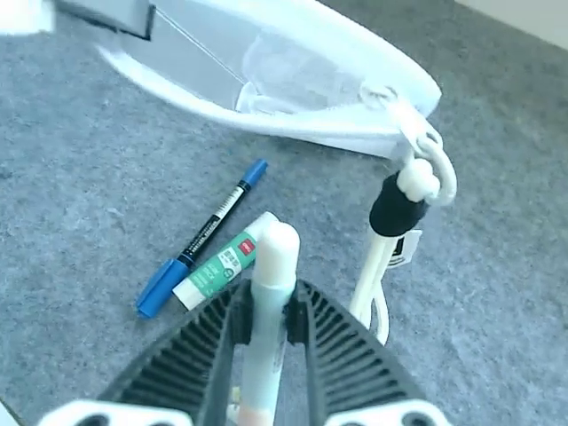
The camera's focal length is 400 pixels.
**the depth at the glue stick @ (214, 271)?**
~25.8 centimeters.

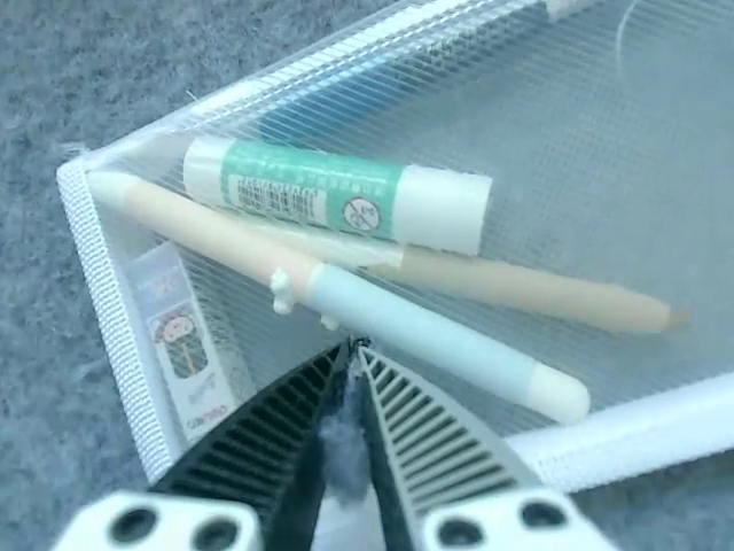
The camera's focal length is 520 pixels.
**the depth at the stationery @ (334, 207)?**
~15.3 centimeters.

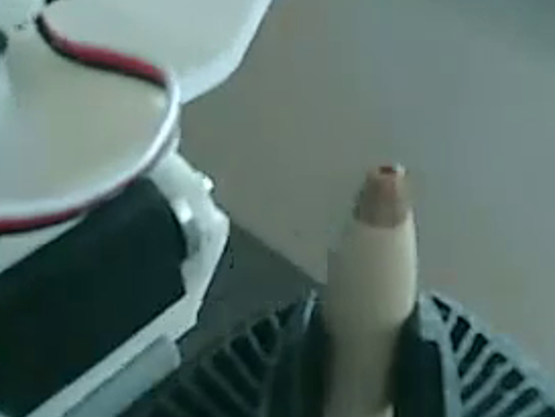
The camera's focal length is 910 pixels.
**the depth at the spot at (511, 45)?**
~47.2 centimeters.

